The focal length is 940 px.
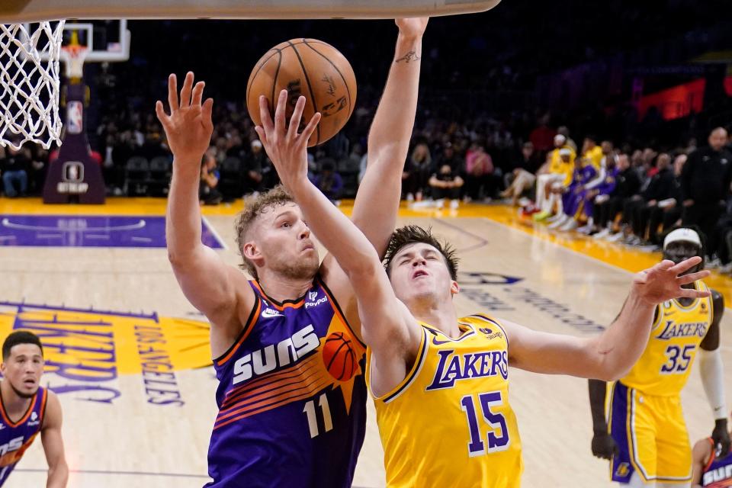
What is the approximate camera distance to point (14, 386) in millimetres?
4562

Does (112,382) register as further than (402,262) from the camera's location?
Yes

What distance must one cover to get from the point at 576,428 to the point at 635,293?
12.1 feet

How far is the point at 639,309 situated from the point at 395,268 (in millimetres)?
795

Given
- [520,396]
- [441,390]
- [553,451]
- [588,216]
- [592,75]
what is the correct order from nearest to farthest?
1. [441,390]
2. [553,451]
3. [520,396]
4. [588,216]
5. [592,75]

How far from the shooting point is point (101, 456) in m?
5.65

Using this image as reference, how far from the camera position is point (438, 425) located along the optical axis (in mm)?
2820

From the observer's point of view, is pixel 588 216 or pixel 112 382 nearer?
pixel 112 382

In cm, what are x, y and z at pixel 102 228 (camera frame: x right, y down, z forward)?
(-422, -25, 1509)

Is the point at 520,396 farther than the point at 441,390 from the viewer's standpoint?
Yes

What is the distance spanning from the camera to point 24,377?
4547 mm

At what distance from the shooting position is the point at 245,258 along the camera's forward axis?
125 inches

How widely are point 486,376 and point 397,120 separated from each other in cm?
87

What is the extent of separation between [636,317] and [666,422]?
1.88 m

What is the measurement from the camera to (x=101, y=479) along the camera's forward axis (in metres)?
5.30

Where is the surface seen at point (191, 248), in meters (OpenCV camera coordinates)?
(-0.48, 0.01, 2.62)

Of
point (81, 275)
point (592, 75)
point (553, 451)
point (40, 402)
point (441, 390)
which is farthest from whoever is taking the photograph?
point (592, 75)

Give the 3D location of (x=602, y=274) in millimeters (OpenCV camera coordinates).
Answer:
(3093, 403, 12305)

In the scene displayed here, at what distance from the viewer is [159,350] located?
26.0ft

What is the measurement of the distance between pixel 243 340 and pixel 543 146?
2058 cm

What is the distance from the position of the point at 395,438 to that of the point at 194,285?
78 cm

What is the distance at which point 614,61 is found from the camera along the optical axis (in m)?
24.0

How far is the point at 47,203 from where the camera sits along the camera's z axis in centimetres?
1812
